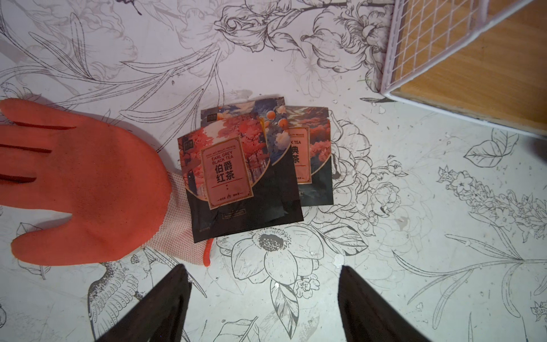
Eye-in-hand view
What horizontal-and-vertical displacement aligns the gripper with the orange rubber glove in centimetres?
Left 15.0 cm / up 0.5 cm.
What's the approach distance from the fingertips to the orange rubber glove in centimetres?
Approximately 7.4 cm.
